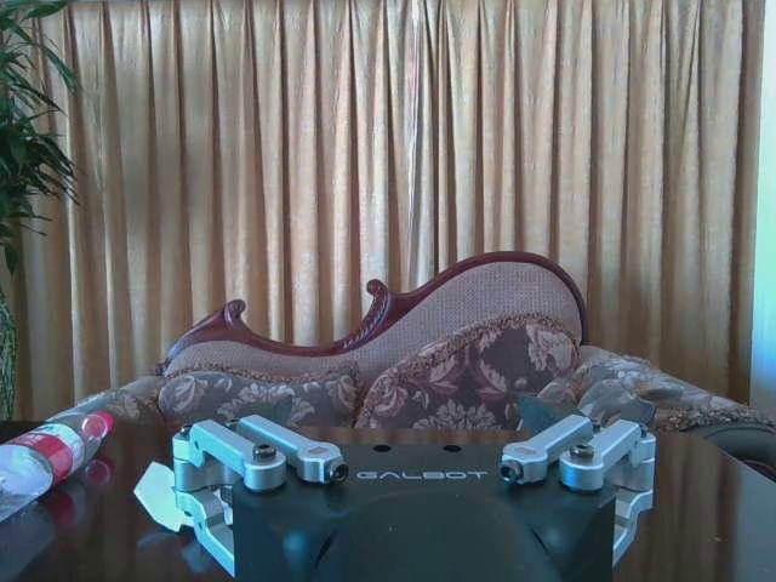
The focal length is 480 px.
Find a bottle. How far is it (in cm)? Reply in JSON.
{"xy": [44, 455], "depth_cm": 47.4}
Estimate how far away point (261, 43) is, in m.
2.347
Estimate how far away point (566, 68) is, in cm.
232.3
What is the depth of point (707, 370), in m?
2.358
